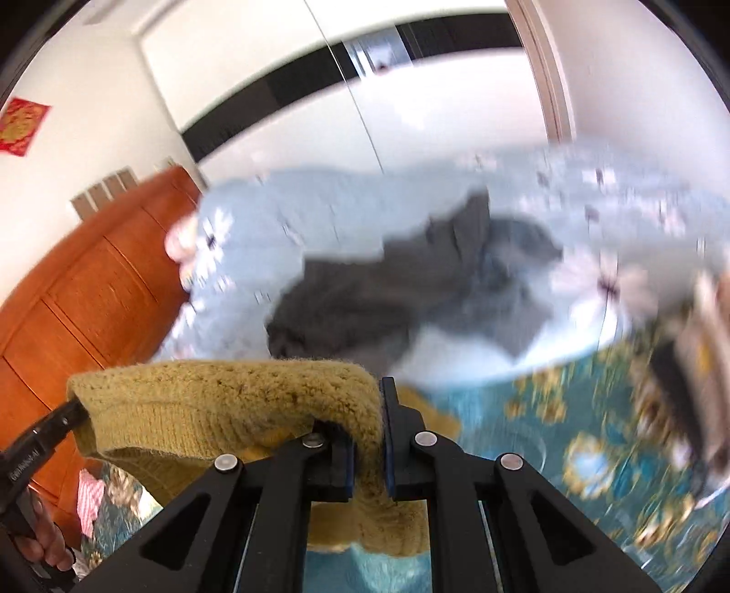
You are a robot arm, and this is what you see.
Depth to the point at (481, 314), please. Tell me briefly. Looks like 15.3 in.
How far away from the viewer does the point at (590, 214) sit? Tell me briefly. Roughly 17.9 in.
Is the point at (569, 471) nearer than 6.2 in to the camera or not? Return a boolean. False
How far back from the lens is the point at (466, 128)? Tell me briefly. 46.3 in, roughly.
Compare the depth of the point at (372, 488) and the point at (450, 432); which is closer to the camera? Tell me briefly. The point at (372, 488) is closer to the camera.
At what distance from the camera does the point at (177, 417) appear? Tell me briefly. Depth: 3.5 in.
How distant is the point at (569, 471) from the point at (177, 417)? Tell me briefly. approx 15.0 in
